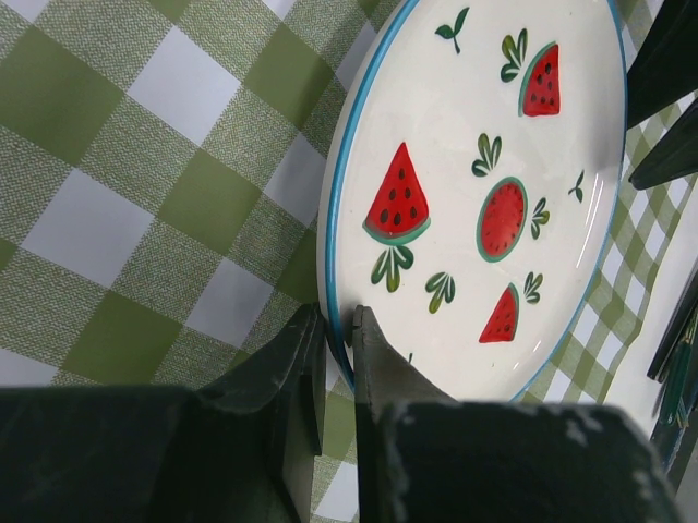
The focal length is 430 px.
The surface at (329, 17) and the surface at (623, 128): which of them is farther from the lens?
The surface at (623, 128).
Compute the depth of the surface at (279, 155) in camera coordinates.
144 mm.
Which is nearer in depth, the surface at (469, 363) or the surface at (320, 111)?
The surface at (320, 111).
